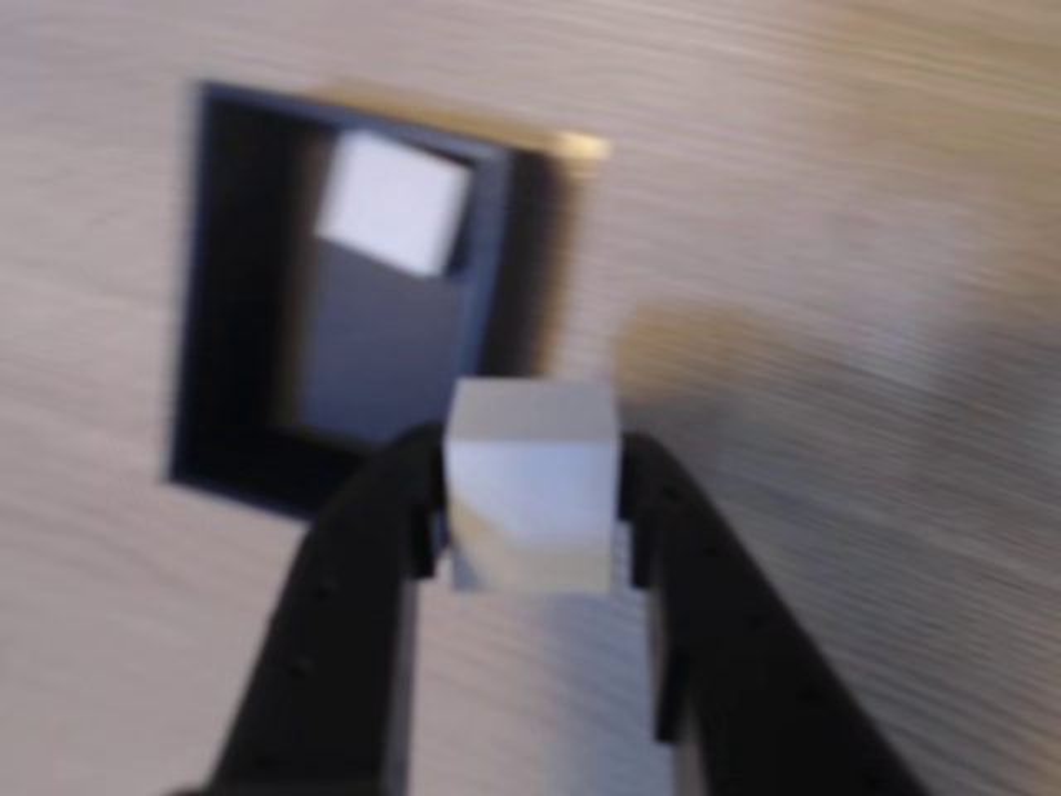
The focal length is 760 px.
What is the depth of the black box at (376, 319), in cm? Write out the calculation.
Physical span ≈ 7.0 cm
Endpoints: (190, 288), (527, 344)
Span in the image = √((527 - 190)² + (344 - 288)²) = 342 px
Distance from the camera = focal length · physical span / span in the image = 760 · 7.0 / 342 = 15.6 cm
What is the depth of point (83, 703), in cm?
21.2
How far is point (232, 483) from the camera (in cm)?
14.9
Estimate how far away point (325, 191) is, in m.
0.16
